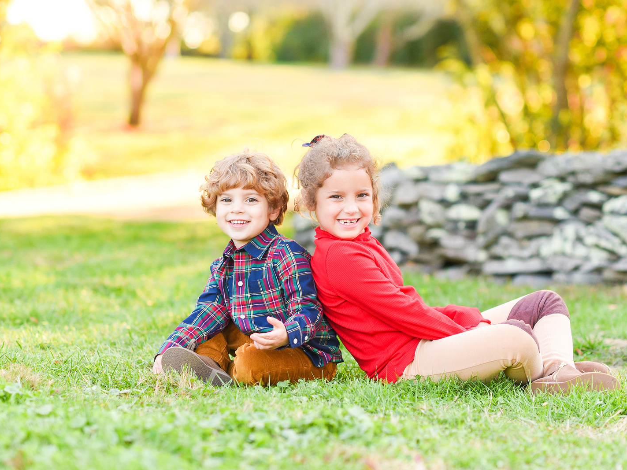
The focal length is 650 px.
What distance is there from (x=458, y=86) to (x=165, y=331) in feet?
20.0

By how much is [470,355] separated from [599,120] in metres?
5.27

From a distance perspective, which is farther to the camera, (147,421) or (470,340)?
(470,340)

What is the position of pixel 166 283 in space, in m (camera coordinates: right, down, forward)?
(-1.07, 0.35, 4.76)

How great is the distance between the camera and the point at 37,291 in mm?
4376

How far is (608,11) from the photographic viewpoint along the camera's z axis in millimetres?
6584

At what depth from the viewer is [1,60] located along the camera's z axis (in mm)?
9411

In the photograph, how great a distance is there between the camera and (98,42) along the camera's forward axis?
104 feet

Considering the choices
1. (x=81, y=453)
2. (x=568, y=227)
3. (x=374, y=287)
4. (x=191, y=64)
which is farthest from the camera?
(x=191, y=64)

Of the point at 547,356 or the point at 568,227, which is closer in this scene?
the point at 547,356

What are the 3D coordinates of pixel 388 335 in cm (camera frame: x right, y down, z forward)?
(31, 41, 265)

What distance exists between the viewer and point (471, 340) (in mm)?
2516

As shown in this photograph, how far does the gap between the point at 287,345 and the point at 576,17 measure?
17.1 feet

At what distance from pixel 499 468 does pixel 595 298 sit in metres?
2.89

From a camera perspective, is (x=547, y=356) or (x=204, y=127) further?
(x=204, y=127)

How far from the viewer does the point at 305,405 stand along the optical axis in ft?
7.60

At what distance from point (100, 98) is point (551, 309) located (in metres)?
18.8

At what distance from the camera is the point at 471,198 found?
540 cm

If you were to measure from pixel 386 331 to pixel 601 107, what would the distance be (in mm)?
5368

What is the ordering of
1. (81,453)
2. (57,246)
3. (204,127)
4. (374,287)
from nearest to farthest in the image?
1. (81,453)
2. (374,287)
3. (57,246)
4. (204,127)

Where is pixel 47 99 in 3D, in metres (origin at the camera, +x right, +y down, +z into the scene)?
(-4.23, -2.16, 10.51)

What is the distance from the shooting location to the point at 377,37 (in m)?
32.1

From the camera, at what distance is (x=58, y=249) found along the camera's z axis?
5.99 meters
